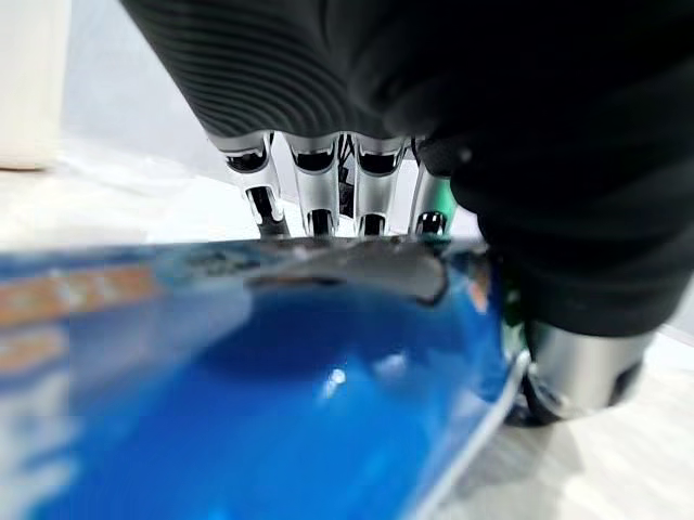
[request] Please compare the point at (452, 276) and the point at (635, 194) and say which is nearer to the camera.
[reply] The point at (635, 194).
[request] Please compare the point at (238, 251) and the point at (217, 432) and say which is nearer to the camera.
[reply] The point at (217, 432).
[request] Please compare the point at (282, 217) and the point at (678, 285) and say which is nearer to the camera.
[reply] The point at (678, 285).
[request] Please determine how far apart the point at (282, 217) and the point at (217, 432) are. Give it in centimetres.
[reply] Roughly 10.5 cm.
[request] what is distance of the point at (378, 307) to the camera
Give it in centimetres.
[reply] Roughly 8.1 cm.
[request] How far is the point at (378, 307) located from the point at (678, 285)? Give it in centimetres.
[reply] Roughly 7.4 cm.
